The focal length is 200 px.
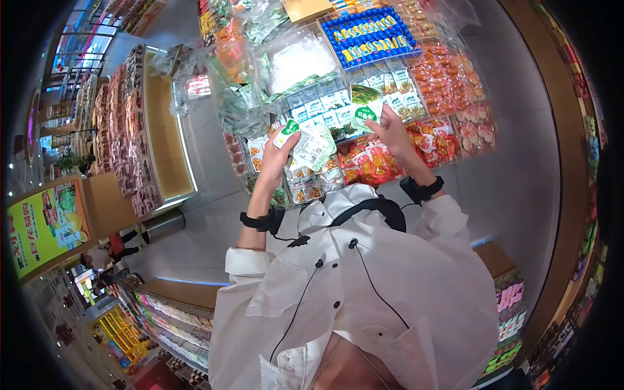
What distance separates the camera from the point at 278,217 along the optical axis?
1.527ft

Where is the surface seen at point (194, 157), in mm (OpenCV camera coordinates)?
(-1287, -419, 1934)

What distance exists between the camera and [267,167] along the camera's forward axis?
40.5 centimetres

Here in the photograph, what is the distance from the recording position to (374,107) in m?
0.387

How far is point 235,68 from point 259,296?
88.6 cm

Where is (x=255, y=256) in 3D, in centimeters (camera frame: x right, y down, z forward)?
(-11.7, 13.3, 40.2)

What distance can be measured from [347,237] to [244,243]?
218 mm

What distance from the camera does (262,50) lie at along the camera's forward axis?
1.848 feet

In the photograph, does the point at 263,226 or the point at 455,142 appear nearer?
the point at 263,226

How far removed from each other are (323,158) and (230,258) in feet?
0.993

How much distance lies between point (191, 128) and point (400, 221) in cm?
224.9

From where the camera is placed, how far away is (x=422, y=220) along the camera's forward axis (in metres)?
0.419

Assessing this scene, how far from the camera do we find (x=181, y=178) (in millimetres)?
1932

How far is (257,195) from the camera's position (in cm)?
40.9

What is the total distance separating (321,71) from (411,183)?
44.7 centimetres

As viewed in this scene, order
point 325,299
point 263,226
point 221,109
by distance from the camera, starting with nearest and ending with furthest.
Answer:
point 325,299
point 263,226
point 221,109

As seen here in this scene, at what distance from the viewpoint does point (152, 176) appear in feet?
4.631

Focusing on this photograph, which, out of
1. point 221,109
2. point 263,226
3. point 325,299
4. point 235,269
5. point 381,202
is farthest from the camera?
point 221,109

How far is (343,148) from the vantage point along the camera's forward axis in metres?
0.834

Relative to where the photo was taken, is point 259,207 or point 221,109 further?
point 221,109

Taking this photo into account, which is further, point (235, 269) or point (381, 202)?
point (381, 202)

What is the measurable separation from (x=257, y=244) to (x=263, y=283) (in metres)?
0.098

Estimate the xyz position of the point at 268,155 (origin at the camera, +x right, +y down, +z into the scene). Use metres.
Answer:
(-0.088, -0.084, 0.417)
